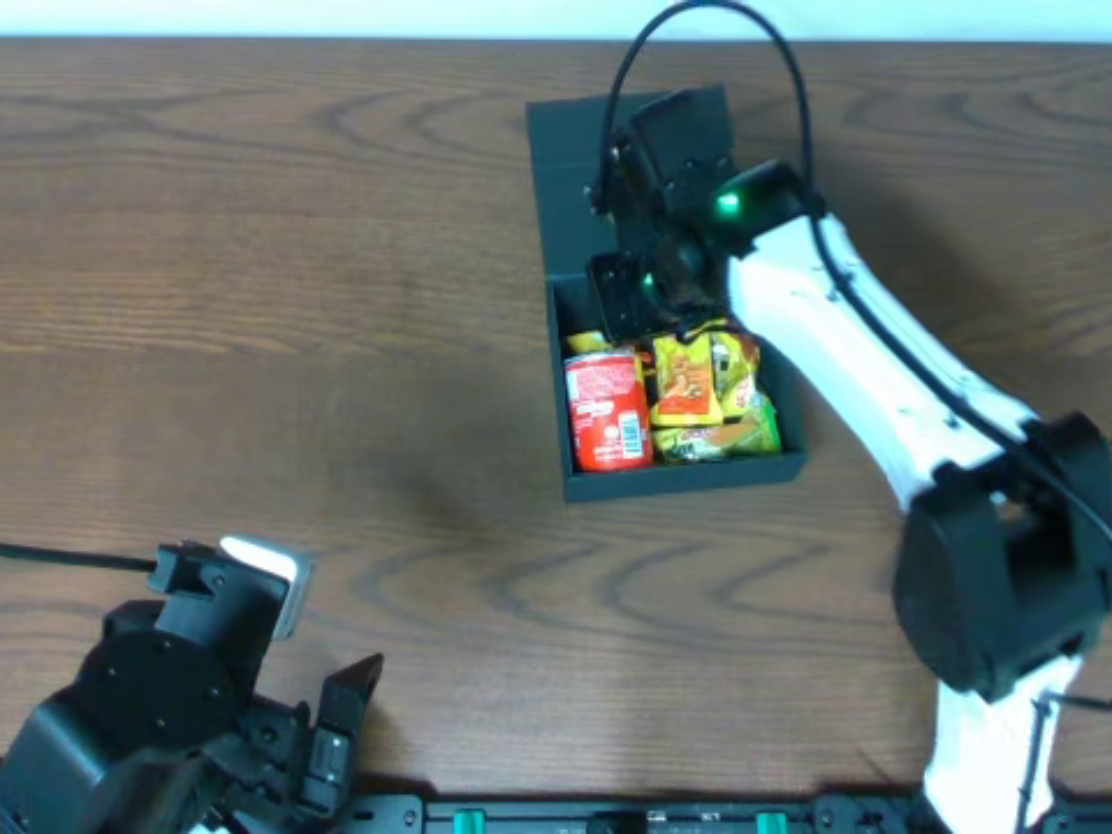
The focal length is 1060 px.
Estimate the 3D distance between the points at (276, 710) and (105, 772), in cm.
13.6
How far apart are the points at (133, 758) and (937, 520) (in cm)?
33.0
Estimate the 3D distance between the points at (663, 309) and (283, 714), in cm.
38.1
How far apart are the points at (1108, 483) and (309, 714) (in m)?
0.378
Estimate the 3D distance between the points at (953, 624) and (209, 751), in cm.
32.6
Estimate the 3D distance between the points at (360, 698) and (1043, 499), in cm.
34.8
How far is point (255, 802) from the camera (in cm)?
50.4
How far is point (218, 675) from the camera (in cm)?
40.6
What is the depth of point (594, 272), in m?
0.756
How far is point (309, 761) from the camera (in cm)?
51.4
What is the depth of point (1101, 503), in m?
0.478
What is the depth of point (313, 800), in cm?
52.0
